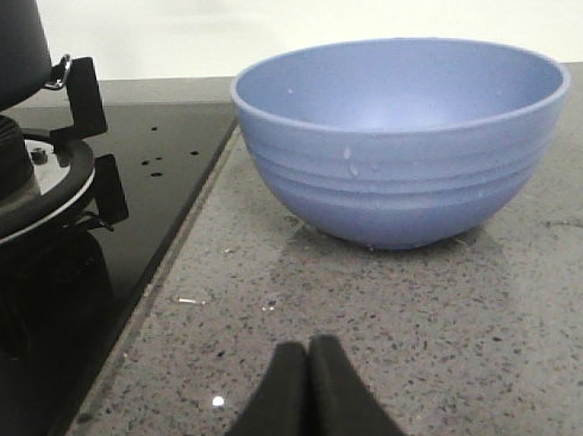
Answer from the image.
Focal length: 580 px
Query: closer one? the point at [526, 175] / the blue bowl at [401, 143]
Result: the blue bowl at [401, 143]
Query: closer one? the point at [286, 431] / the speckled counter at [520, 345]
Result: the point at [286, 431]
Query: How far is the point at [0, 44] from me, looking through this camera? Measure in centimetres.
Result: The point at [0, 44] sits about 27.7 centimetres away.
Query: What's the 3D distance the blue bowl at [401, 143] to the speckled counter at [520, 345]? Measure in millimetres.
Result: Around 85 millimetres, point to point.
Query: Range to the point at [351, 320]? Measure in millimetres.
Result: 229 millimetres from the camera.
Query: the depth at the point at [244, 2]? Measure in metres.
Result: Roughly 0.538 metres from the viewpoint.
